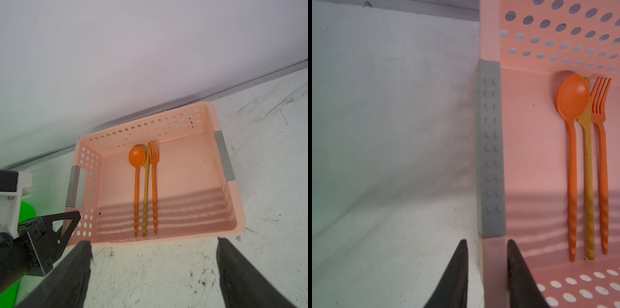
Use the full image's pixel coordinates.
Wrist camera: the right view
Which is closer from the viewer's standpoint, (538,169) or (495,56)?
(495,56)

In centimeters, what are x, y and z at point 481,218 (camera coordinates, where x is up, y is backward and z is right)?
(-2.6, -7.6, 0.7)

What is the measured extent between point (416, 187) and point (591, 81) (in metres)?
0.22

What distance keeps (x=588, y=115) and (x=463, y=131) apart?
5.58 inches

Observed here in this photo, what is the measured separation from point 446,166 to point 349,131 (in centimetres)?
8.2

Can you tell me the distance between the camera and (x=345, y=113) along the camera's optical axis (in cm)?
15.7

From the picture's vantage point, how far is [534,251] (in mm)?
154

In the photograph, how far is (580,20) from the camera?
0.405 ft

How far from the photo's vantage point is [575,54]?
0.507 ft

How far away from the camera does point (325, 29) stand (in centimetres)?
16.6

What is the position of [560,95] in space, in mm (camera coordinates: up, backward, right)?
(57, -169, 99)

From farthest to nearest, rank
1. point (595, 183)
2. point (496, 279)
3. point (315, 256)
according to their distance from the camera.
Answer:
point (595, 183) → point (315, 256) → point (496, 279)

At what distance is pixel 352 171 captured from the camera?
0.15m

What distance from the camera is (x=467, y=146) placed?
16.1 centimetres

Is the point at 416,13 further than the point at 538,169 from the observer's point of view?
Yes

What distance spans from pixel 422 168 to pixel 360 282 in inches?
3.48

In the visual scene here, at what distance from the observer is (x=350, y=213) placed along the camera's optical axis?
0.15 metres
